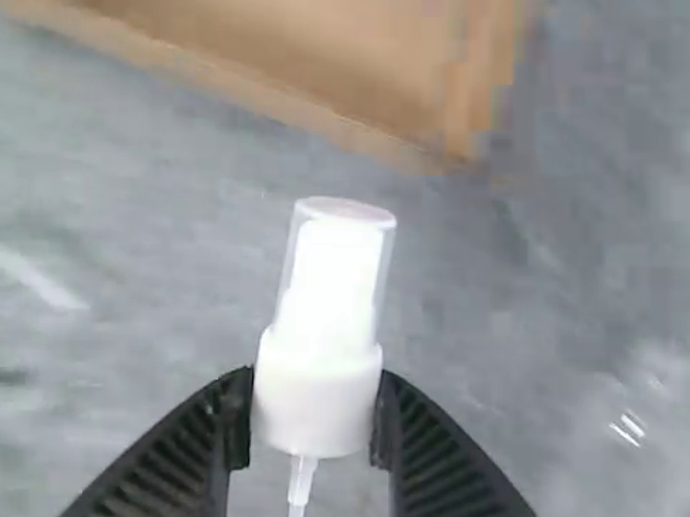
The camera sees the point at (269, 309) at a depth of 21.6 centimeters.
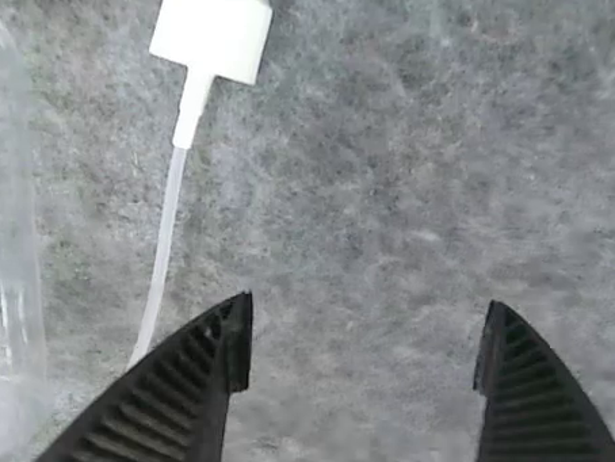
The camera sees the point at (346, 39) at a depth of 13.8 centimeters.
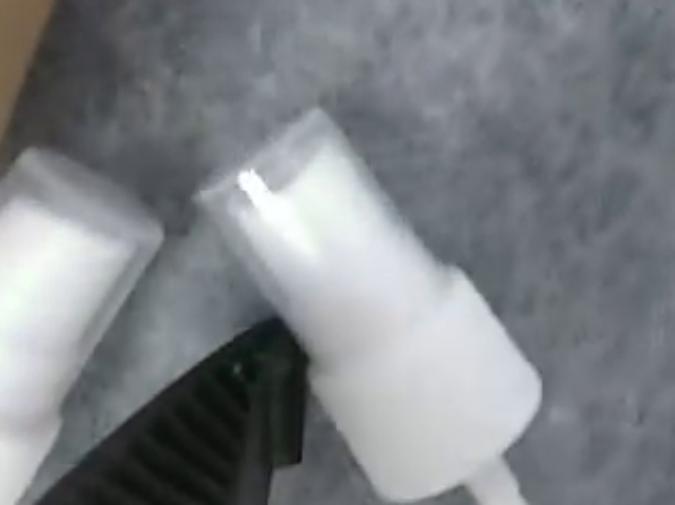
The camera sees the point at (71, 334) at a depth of 10.4 centimeters.
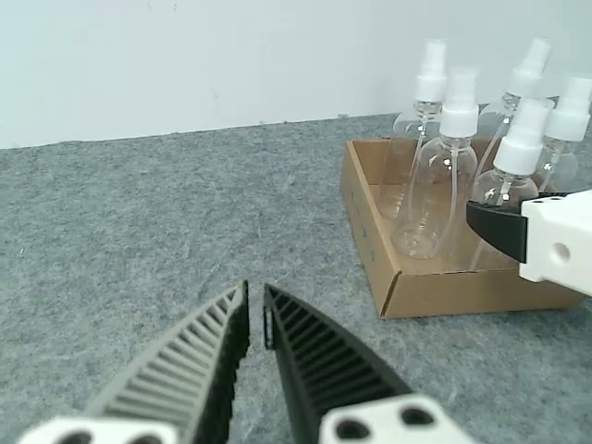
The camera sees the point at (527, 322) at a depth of 32.1 centimeters.
